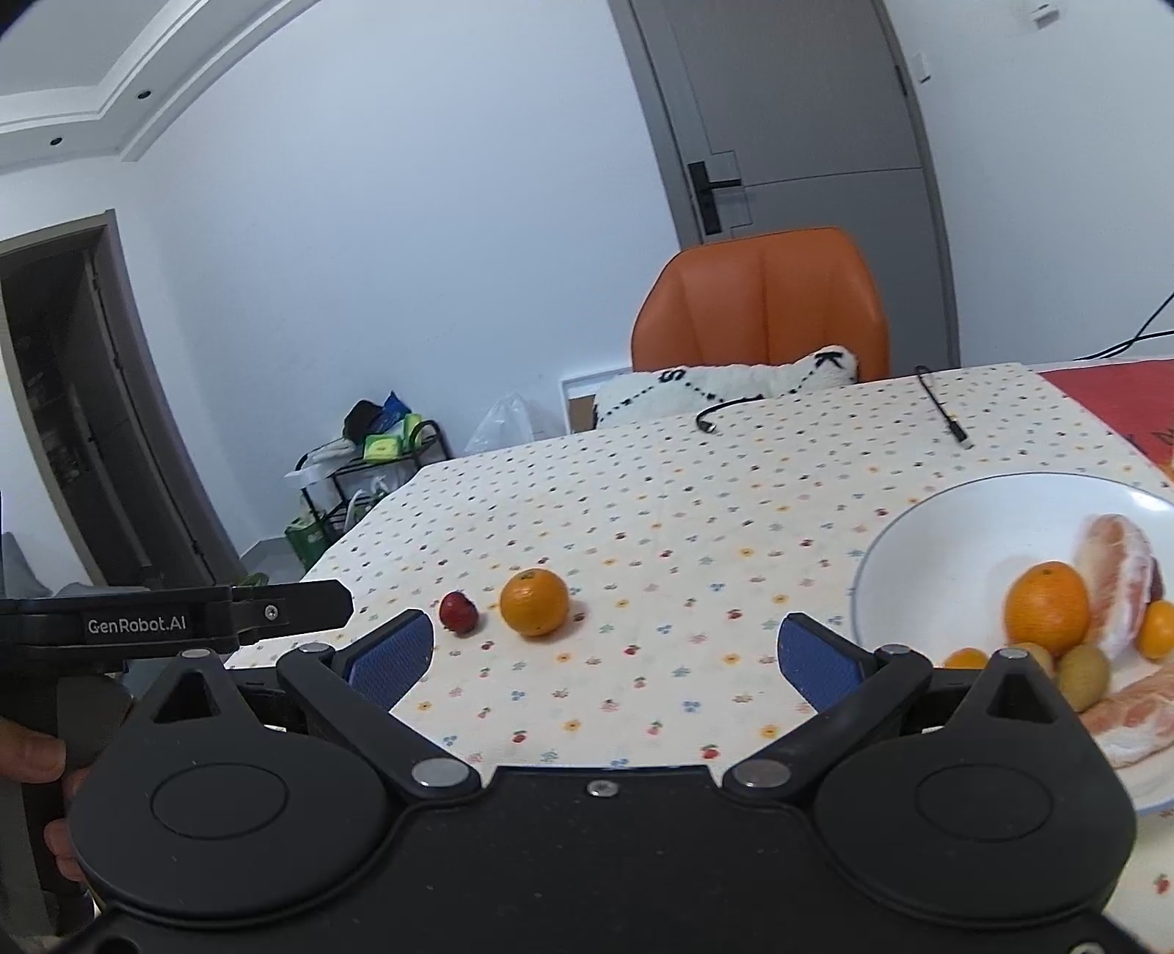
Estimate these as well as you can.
Someone wants to drag the white plate at pixel x=935, y=577 to the orange at pixel x=536, y=601. Do they drag it right or left in the picture?

Left.

Taking the white plate at pixel x=935, y=577 as the reference point, is the apple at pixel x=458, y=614 to the right or to the left in the picture?

Left.

Is the orange at pixel x=536, y=601 too wide for a parallel gripper with a 2 centimeters stroke?

Yes.

